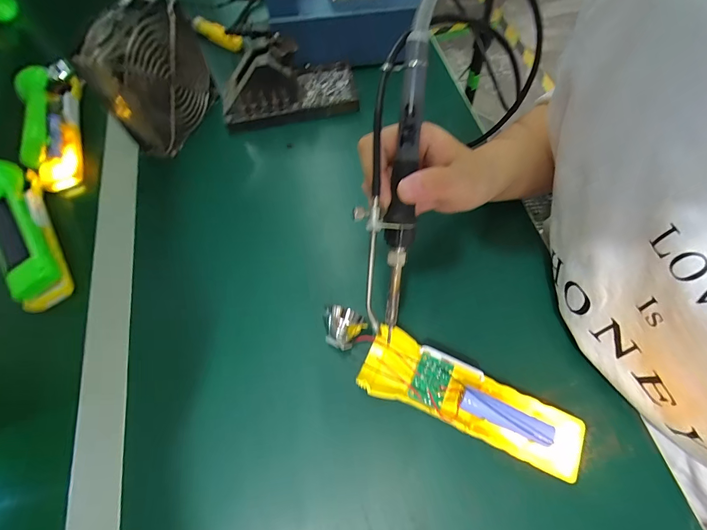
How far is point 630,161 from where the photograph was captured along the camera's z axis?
213mm

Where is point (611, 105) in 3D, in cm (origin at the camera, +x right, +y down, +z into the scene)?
(16.7, -10.3, 22.5)

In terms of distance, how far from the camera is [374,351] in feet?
0.946

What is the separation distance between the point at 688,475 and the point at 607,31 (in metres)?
0.335

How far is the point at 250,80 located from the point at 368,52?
0.170m

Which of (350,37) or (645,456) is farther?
(350,37)

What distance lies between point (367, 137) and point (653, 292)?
0.195 metres

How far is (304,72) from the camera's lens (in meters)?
0.449

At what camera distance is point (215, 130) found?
41.4 centimetres

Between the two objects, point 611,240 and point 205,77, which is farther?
point 205,77

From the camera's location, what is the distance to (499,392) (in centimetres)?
27.4

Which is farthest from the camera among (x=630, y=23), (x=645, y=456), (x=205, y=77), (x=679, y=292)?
(x=205, y=77)

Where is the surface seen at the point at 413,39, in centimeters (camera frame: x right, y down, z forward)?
(3.4, -12.8, 19.7)

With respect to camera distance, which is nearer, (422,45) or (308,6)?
(422,45)

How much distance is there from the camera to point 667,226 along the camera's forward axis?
19.3 centimetres

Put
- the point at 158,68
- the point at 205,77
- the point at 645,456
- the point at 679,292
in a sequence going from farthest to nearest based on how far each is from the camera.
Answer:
the point at 205,77, the point at 158,68, the point at 645,456, the point at 679,292

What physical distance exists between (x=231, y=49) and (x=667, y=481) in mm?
646

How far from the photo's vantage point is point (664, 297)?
20.1 centimetres

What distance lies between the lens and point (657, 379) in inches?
8.81

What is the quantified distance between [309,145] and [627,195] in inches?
12.28

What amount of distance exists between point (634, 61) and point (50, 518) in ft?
2.246

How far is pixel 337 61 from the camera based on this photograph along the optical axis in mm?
440

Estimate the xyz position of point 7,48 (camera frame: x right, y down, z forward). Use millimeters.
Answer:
(-591, -371, 596)
